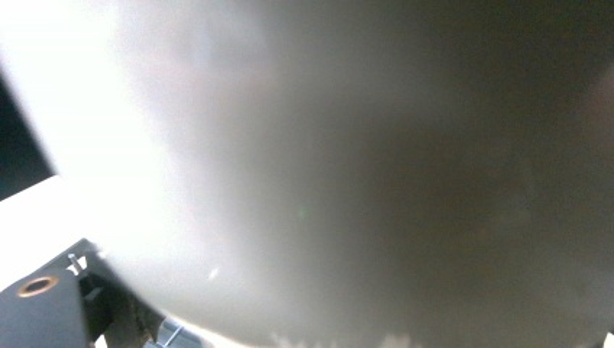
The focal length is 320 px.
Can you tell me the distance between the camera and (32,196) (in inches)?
14.34

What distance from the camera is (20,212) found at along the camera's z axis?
341 mm

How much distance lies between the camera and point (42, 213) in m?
0.34

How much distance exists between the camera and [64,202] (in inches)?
14.13

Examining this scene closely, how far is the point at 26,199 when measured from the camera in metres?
0.36

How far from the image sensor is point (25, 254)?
0.29 metres

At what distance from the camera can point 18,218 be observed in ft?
1.10
